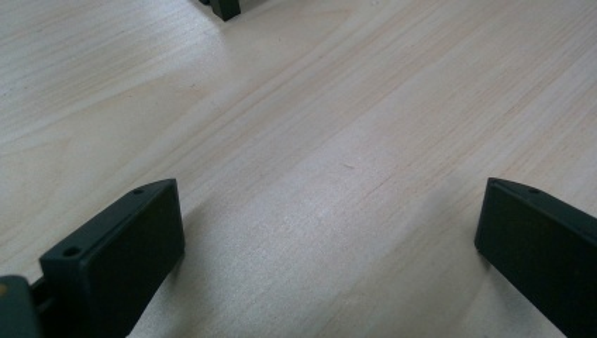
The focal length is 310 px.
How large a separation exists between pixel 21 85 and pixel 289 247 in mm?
176

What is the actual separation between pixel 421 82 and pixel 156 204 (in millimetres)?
150

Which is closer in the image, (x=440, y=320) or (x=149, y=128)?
(x=440, y=320)

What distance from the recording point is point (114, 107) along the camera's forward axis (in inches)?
6.36

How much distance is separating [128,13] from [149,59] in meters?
0.050

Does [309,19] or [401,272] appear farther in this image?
[309,19]

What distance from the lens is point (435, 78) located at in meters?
0.171

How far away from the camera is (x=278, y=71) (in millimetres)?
174

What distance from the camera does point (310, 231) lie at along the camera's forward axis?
0.424 feet

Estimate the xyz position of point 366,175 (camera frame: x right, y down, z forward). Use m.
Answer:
(0.032, 0.003, 0.142)

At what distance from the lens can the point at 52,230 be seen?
130 mm

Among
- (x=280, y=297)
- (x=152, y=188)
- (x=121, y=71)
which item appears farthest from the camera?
(x=121, y=71)

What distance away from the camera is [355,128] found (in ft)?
0.506

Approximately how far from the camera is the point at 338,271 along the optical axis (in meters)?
0.121

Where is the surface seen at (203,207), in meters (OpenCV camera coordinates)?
(-0.042, 0.017, 0.135)

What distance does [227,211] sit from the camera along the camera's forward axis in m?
0.134

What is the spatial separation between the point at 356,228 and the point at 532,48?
0.160 metres

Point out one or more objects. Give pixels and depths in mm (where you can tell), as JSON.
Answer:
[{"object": "black rack", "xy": [224, 7]}, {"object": "pale wooden table", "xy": [317, 127], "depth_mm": 155}]
